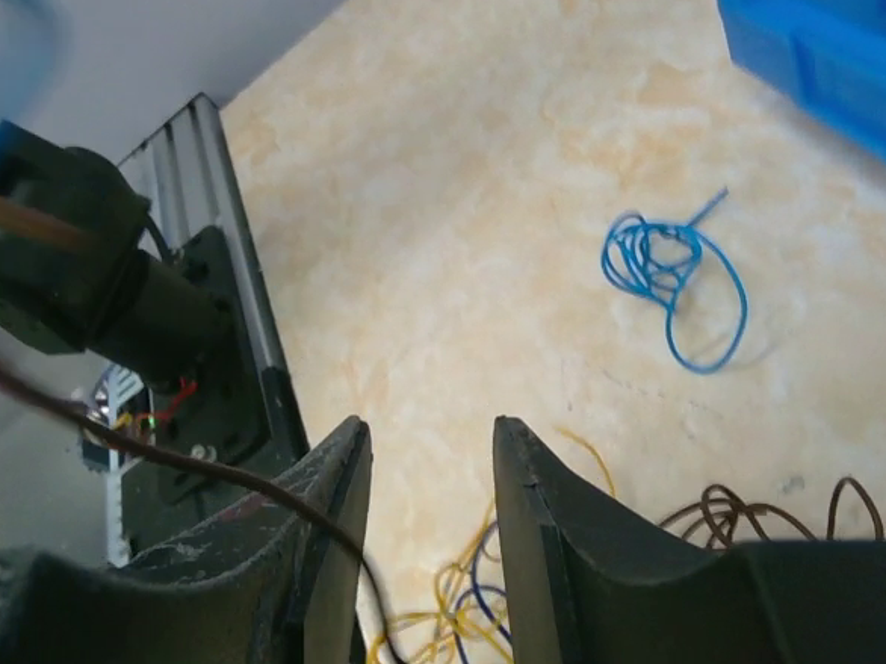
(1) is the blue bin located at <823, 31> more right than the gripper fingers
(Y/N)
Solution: Y
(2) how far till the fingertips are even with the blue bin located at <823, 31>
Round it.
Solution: That'd be 14 centimetres.
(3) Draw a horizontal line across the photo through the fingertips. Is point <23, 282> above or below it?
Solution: Point <23, 282> appears above the fingertips in the photo.
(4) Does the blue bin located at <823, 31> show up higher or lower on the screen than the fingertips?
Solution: In the photo, the blue bin located at <823, 31> appears higher than the fingertips.
